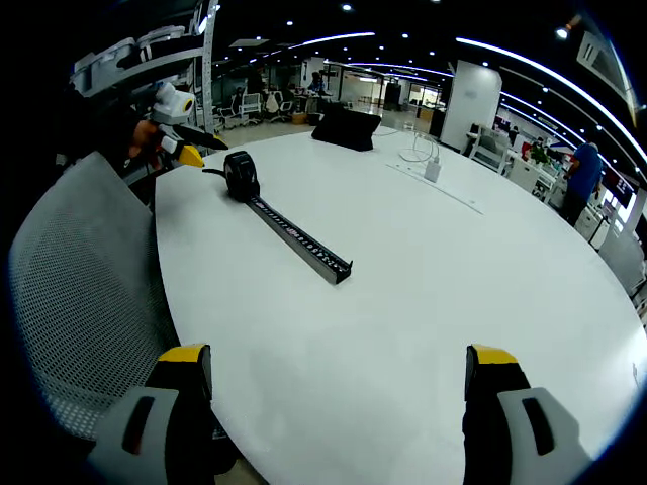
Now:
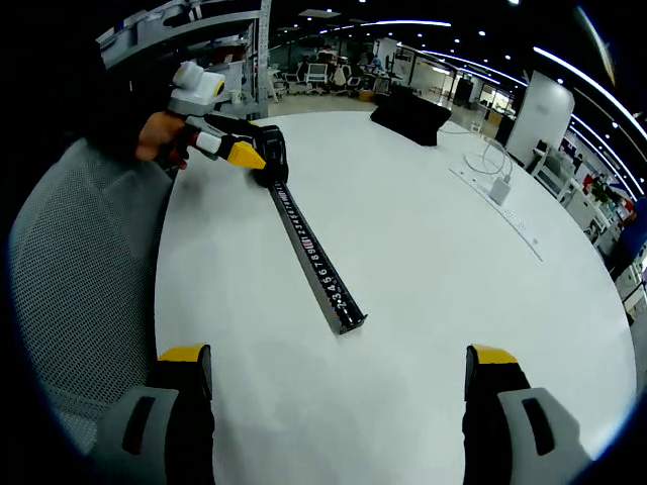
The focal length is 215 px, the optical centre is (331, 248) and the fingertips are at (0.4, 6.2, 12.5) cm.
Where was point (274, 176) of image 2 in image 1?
[248, 192]
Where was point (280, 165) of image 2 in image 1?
[252, 182]
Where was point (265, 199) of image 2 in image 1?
[244, 211]
